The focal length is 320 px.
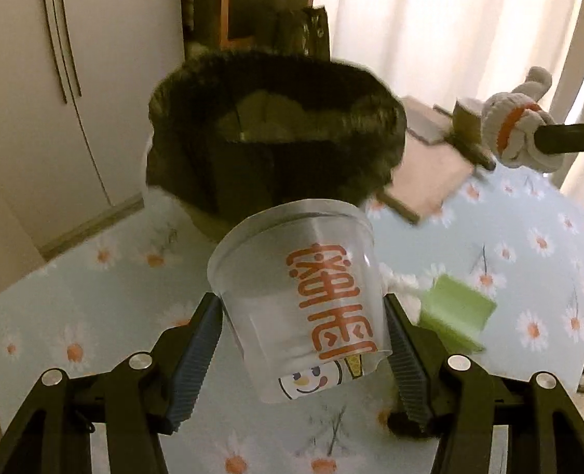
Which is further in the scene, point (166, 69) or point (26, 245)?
point (166, 69)

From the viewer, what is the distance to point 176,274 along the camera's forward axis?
35.2 cm

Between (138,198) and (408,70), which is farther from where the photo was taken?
(138,198)

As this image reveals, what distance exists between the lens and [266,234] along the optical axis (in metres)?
0.104

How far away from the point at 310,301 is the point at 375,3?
3.824ft

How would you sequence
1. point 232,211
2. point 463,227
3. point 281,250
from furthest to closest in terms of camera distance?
point 463,227, point 232,211, point 281,250

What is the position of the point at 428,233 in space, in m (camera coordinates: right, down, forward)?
(0.188, -0.004, 0.417)

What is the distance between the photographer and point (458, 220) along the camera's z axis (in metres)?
0.440

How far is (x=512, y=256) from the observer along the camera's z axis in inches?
15.56

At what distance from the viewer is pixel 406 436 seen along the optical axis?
9.61 inches

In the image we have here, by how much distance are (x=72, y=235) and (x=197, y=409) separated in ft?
4.541

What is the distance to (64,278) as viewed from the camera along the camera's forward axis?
33.0cm

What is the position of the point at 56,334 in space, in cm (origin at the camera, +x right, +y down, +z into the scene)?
(-26.9, 11.6, 28.0)

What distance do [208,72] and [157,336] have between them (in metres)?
0.305

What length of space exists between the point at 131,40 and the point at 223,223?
1129 mm

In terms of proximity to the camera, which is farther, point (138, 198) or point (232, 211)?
point (138, 198)

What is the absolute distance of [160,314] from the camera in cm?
31.7

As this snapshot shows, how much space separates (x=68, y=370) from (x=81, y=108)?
43.40 inches

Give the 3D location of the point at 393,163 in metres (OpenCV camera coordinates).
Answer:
(0.082, -0.059, 0.245)

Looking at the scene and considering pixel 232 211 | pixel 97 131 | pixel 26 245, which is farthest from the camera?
pixel 97 131

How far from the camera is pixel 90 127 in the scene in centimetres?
103.6

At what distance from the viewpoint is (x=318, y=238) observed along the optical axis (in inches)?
3.96

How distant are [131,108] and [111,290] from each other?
1086 mm
